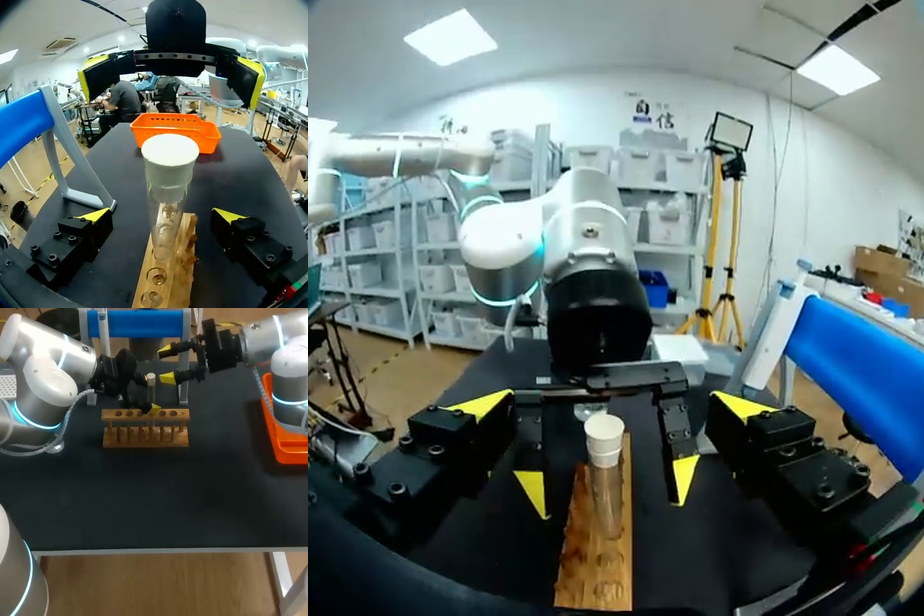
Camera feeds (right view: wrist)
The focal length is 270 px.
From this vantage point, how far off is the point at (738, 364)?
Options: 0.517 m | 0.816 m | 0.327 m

0.327 m

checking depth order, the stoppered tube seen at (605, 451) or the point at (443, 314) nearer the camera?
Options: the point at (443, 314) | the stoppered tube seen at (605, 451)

the stoppered tube seen at (605, 451)

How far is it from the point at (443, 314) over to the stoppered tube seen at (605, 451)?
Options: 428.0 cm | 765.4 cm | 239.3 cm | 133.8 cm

239.3 cm

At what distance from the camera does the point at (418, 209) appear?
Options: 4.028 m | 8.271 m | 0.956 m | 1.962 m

1.962 m

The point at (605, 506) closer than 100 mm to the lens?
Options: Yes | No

No

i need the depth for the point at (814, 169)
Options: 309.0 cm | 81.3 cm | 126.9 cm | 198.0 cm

198.0 cm

